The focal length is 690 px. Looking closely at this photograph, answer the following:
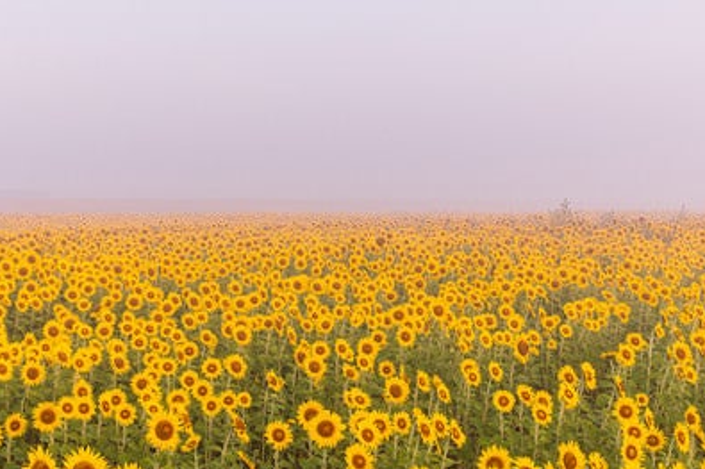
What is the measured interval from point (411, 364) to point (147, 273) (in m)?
9.50

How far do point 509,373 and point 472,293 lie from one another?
2497mm

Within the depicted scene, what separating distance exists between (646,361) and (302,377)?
817 cm

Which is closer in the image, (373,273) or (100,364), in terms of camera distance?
(100,364)

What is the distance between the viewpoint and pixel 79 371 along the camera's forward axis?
403 inches

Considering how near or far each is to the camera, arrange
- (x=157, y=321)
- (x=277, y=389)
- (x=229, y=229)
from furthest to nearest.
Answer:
(x=229, y=229), (x=157, y=321), (x=277, y=389)

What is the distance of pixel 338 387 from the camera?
12.4 meters

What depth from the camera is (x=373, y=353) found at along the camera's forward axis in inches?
503

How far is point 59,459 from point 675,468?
7.31m

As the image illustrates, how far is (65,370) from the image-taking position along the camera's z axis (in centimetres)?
1089

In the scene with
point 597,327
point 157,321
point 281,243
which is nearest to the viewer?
point 157,321

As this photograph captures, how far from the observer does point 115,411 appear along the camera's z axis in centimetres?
834

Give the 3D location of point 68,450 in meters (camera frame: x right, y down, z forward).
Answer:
(-3.73, 2.84, 8.57)

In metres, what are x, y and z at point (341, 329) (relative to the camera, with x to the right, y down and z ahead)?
(-0.30, 2.18, 15.70)

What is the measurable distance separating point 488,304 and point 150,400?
12.1m

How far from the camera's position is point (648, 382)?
14647mm

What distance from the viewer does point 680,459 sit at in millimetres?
10117

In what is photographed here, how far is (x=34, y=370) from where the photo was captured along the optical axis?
9615 millimetres

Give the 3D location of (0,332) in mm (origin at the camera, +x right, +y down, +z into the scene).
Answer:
(-5769, 1618, 10633)

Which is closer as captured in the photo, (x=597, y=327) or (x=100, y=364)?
(x=100, y=364)

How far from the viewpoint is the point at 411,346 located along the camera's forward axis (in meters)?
15.1

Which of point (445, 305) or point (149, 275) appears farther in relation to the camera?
point (149, 275)

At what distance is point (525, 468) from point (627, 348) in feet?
23.4
